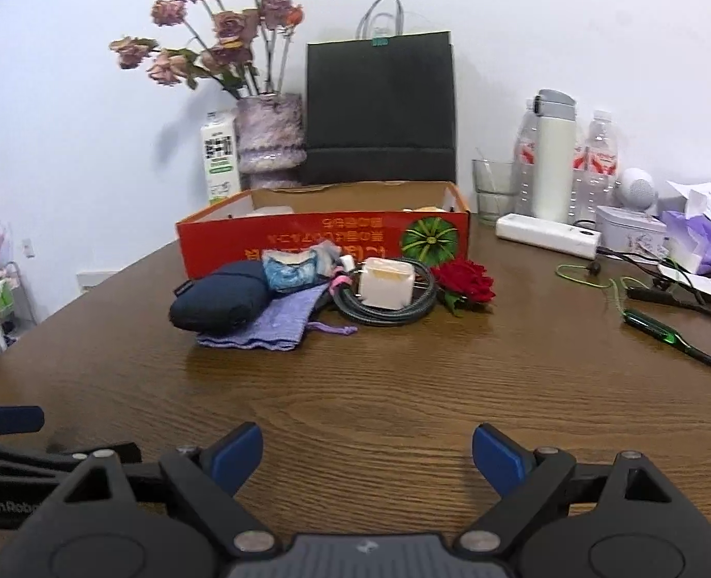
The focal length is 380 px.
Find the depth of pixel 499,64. I'd estimate 57.9 centimetres.
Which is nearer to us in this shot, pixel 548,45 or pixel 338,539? I'd say pixel 338,539.
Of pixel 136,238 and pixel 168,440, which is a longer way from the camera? Pixel 136,238 is further.
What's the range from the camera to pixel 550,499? About 6.2 centimetres from the camera.
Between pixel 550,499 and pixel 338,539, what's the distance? Estimated: 4.4 centimetres.
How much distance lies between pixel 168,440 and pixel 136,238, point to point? My estimate is 96.2 centimetres.
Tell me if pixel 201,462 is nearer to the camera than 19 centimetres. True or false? True
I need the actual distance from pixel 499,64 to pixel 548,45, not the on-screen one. Close to 10.6 centimetres.
